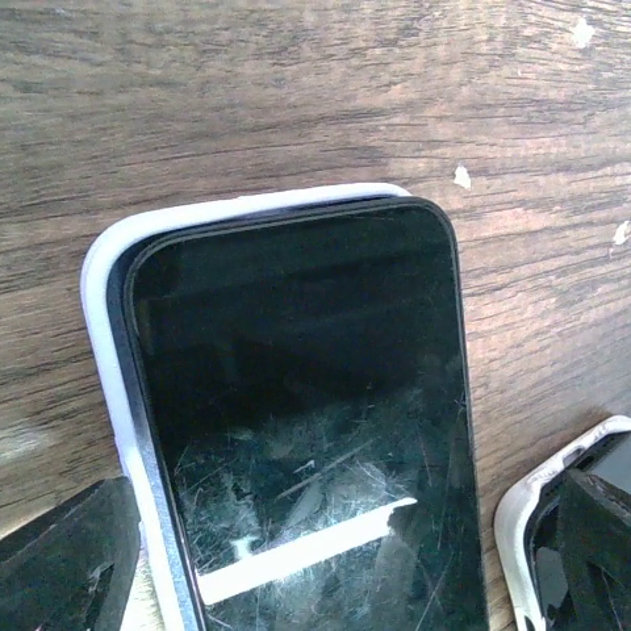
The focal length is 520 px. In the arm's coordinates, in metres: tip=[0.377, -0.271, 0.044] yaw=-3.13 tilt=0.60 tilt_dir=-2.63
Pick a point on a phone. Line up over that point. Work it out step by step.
Phone: at (288, 391)
Going straight down, the gripper lands at: (307, 473)
Offset right in the picture ≈ -0.005 m
Offset up in the picture ≈ 0.019 m
Picture right, in the arm's axes = (cos(yaw), sin(yaw)) = (cos(-3.13), sin(-3.13)) = (-1.000, -0.012)
Picture up, in the arm's axes = (-sin(yaw), cos(yaw)) = (0.012, -1.000)
Move = offset right × picture right + offset up × picture up = -0.005 × (-1.000, -0.012) + 0.019 × (0.012, -1.000) = (0.005, -0.019) m
New position = tip + move = (0.377, -0.271) + (0.005, -0.019) = (0.382, -0.290) m
Length of the move = √(0.005² + (-0.019)²) = 0.01965 m
Lined up already (within 0.02 m)? 0.01965 < 0.02, so yes
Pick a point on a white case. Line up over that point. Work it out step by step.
White case: at (518, 502)
Going straight down, the gripper lands at: (307, 473)
Offset right in the picture ≈ 0.079 m
Offset up in the picture ≈ -0.035 m
Picture right, in the arm's axes = (cos(yaw), sin(yaw)) = (cos(-3.13), sin(-3.13)) = (-1.000, -0.012)
Picture up, in the arm's axes = (-sin(yaw), cos(yaw)) = (0.012, -1.000)
Move = offset right × picture right + offset up × picture up = 0.079 × (-1.000, -0.012) + (-0.035) × (0.012, -1.000) = (-0.079, 0.034) m
New position = tip + move = (0.377, -0.271) + (-0.079, 0.034) = (0.298, -0.237) m
Length of the move = √((-0.079)² + 0.034²) = 0.086 m
Lined up already (within 0.02 m)? 0.086 ≥ 0.02, so no
